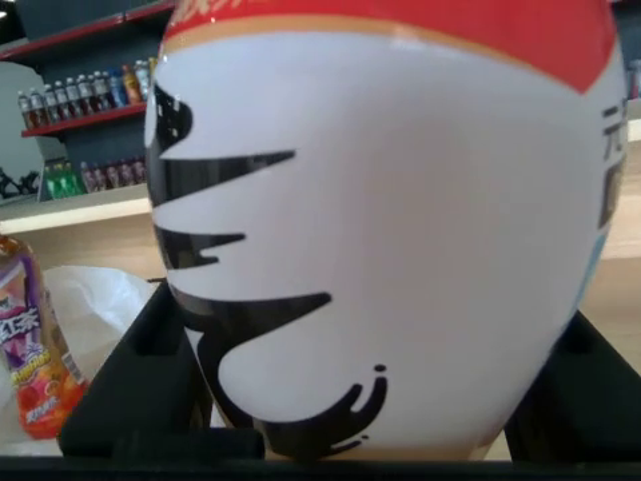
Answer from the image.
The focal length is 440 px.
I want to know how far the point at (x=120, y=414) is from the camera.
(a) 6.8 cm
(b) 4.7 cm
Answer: (a)
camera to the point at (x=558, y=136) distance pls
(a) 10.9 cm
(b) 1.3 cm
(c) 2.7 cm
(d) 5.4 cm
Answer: (d)
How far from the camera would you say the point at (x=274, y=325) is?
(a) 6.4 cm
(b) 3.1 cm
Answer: (a)
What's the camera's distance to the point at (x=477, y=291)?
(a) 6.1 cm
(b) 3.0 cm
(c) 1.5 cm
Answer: (a)
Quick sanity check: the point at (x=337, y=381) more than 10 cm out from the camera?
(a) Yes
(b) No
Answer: (b)
